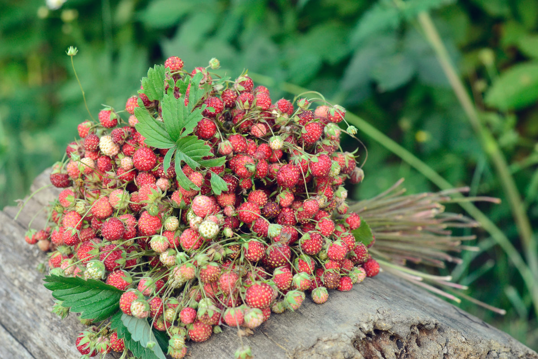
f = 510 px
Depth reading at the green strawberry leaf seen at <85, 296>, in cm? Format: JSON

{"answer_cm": 25.1}

